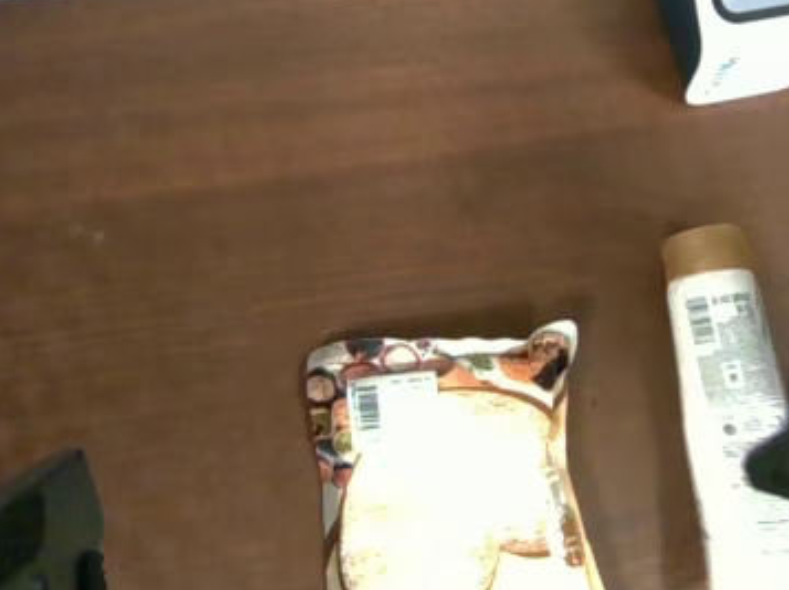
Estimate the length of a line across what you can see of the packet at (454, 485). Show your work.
Real size: about 13.3 cm
Edges: (320, 498), (567, 475)
Apparent size = sqrt((567 - 320)^2 + (498 - 475)^2) = 248 px
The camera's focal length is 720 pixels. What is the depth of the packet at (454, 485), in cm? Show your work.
Depth = focal length * real size / apparent size = 720 * 13.3 / 248 = 38.6 cm
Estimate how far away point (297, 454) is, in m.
0.400
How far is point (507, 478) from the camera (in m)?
0.381
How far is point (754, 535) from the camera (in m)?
0.368
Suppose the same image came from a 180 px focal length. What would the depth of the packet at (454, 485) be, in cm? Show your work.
Depth = focal length * real size / apparent size = 180 * 13.3 / 248 = 9.7 cm
